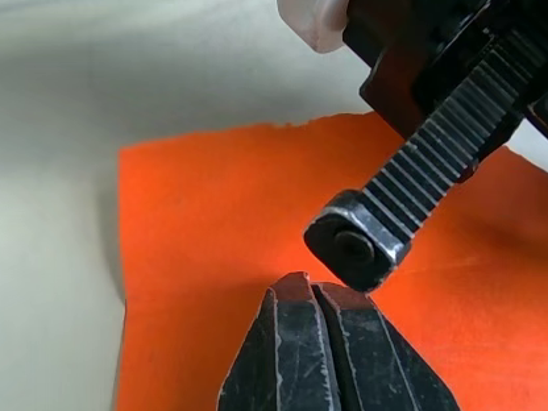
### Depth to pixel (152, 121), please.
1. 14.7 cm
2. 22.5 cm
1

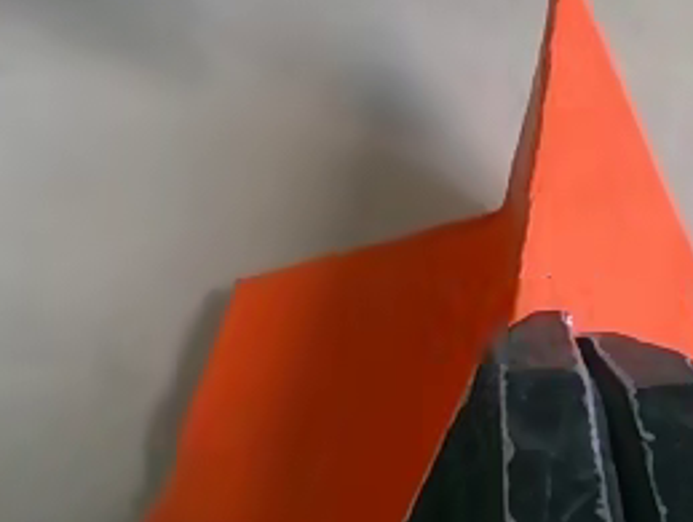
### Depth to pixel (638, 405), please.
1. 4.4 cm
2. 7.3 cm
2

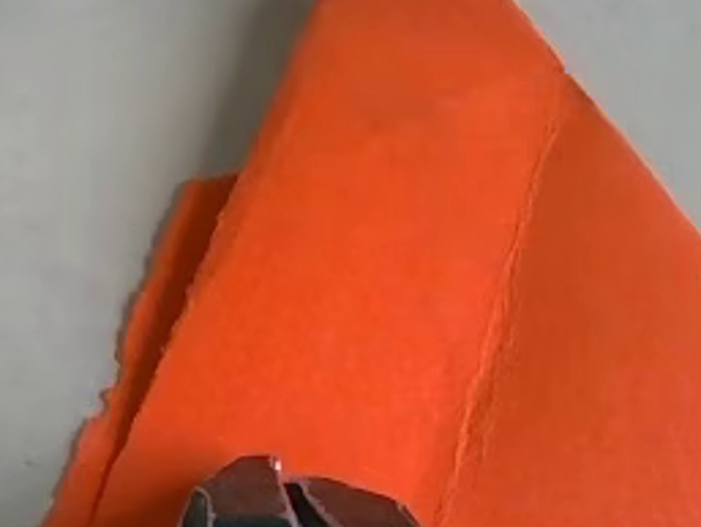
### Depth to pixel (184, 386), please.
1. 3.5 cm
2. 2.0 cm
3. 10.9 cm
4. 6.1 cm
3

